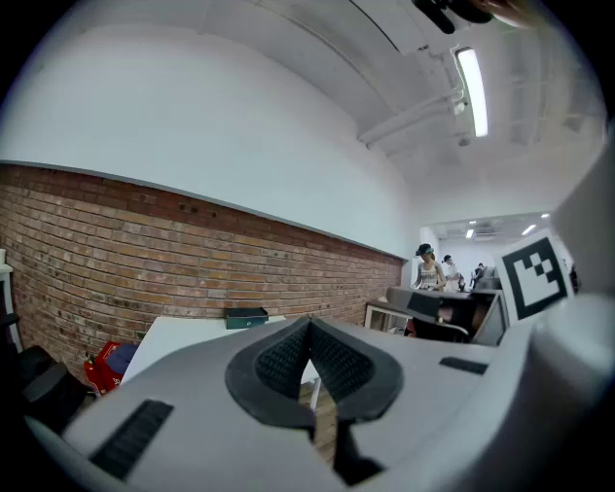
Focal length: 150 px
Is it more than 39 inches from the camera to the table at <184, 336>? no
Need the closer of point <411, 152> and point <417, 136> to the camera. point <417, 136>
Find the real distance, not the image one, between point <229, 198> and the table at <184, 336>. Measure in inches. around 29.1 inches
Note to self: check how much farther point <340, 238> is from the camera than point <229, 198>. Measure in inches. around 24.3 inches
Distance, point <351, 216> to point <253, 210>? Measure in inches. around 36.9 inches
